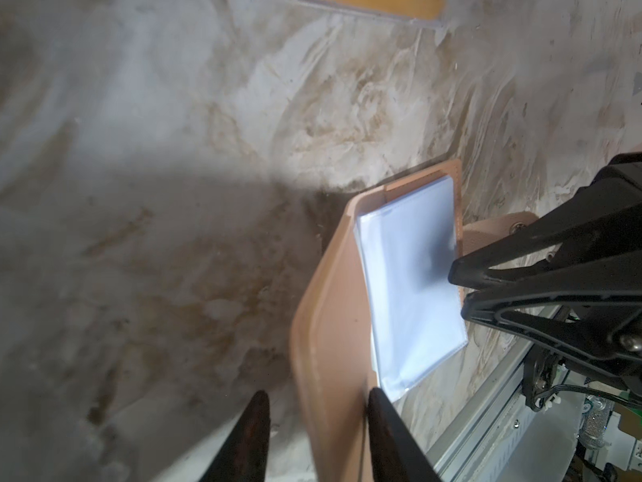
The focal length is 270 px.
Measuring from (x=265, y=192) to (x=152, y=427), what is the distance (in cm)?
7.9

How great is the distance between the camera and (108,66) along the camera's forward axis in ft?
0.218

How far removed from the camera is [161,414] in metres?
0.082

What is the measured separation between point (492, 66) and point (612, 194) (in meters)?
0.095

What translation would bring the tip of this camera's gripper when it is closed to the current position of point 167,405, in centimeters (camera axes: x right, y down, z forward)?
(-4.7, -0.6, -0.8)

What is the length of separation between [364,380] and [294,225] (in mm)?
56

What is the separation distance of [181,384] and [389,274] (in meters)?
0.091

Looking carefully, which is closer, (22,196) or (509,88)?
(22,196)

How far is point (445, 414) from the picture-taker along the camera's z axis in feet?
0.662

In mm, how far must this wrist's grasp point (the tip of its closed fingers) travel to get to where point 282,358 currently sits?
23

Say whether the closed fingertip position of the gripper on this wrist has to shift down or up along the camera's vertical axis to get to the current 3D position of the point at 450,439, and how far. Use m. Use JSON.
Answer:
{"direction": "down", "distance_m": 0.096}

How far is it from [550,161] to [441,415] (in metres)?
0.229

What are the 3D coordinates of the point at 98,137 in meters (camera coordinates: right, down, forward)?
(-0.055, -0.024, 0.067)

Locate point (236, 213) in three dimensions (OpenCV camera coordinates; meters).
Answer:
(-0.028, -0.008, 0.089)

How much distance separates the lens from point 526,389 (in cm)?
30.4

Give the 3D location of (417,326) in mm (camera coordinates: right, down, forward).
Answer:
(51, 43, 142)

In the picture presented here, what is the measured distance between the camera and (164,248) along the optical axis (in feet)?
0.256

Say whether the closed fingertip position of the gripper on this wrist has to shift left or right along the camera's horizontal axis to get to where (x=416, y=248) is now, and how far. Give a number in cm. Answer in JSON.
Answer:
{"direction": "right", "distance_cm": 4.9}

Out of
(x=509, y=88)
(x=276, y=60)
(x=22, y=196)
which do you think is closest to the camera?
(x=22, y=196)

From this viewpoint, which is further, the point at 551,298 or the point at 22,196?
the point at 551,298

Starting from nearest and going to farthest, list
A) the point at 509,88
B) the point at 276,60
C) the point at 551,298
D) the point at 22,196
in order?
the point at 22,196, the point at 276,60, the point at 551,298, the point at 509,88

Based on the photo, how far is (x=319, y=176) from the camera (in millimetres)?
106

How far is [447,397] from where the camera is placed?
20.0 cm

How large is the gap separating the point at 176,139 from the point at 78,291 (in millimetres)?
45

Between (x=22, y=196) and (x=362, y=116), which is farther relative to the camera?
(x=362, y=116)

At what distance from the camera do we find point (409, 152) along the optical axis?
136mm

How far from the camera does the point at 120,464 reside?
0.078m
